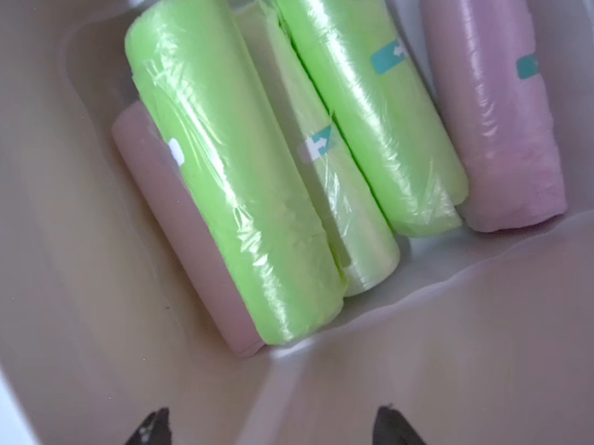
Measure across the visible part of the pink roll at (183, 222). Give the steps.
Actual size ~ 13.3 cm
Edges: (122, 112), (255, 352)
Size in the image = sqrt((255 - 122)**2 + (352 - 112)**2) = 274 px
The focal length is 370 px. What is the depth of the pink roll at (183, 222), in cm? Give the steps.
Distance = focal length * actual size / size in the image = 370 * 13.3 / 274 = 18.0 cm
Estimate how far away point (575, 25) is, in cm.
19.0
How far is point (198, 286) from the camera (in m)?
0.192
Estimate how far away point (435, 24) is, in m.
0.196
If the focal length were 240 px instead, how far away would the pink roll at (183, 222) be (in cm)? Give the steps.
Distance = focal length * actual size / size in the image = 240 * 13.3 / 274 = 11.6 cm
